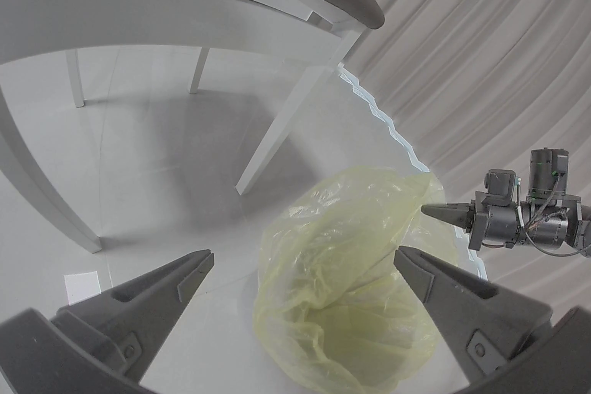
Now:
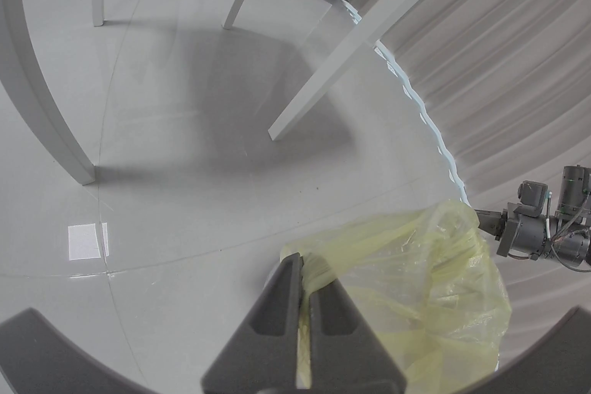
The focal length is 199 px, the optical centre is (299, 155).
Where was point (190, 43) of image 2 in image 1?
[163, 114]
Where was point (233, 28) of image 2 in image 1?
[199, 91]
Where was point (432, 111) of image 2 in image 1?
[401, 127]
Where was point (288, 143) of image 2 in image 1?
[255, 193]
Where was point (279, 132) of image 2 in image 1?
[246, 185]
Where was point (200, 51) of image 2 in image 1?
[172, 120]
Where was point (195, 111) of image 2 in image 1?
[173, 179]
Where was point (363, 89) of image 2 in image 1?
[327, 124]
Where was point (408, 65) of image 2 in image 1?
[372, 87]
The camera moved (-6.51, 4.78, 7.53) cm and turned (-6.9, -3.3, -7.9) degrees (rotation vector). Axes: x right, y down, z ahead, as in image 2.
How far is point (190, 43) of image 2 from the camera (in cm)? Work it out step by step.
Match in image 1: (163, 114)
Lens distortion: too large to triangulate
Estimated depth ≈ 39.5 cm
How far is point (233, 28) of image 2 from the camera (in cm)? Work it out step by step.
Match in image 1: (199, 91)
Lens distortion: too large to triangulate
Estimated depth ≈ 50.4 cm
